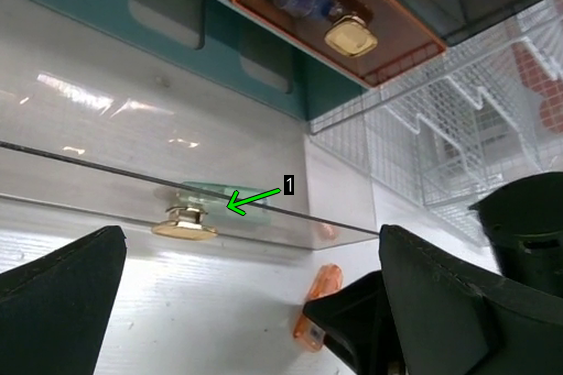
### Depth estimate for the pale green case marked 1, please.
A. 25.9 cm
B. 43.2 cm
A

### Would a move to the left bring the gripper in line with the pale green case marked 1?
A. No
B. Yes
B

